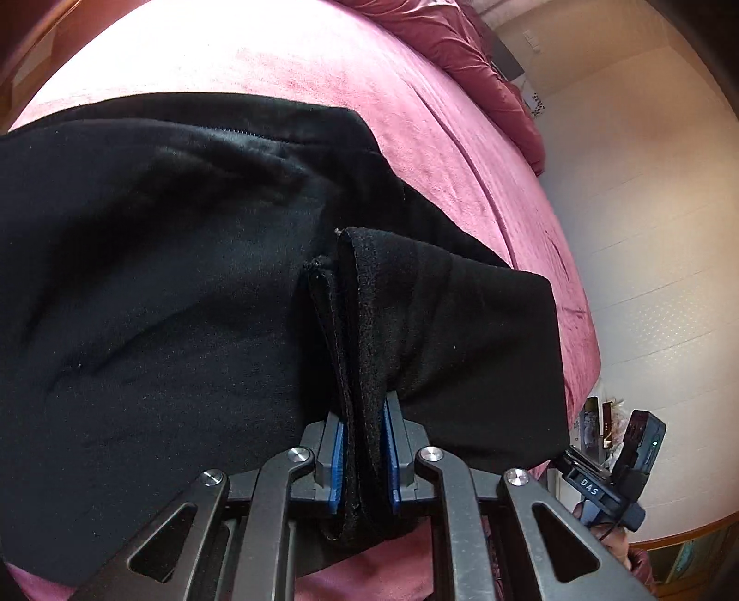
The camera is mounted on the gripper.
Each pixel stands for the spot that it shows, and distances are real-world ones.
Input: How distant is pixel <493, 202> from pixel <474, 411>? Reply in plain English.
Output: It comes to 329 mm.
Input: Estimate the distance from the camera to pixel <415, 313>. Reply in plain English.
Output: About 143 mm.
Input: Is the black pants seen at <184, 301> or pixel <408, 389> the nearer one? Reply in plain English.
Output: The black pants seen at <184, 301> are in front.
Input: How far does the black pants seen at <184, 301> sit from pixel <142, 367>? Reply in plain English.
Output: approx 31 mm
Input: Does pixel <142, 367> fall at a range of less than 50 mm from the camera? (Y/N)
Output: N
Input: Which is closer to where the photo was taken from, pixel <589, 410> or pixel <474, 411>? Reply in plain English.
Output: I'd say pixel <474, 411>.
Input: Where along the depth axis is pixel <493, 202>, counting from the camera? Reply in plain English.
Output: Maybe 354 mm.
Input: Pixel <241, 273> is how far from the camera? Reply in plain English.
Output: Roughly 111 mm.
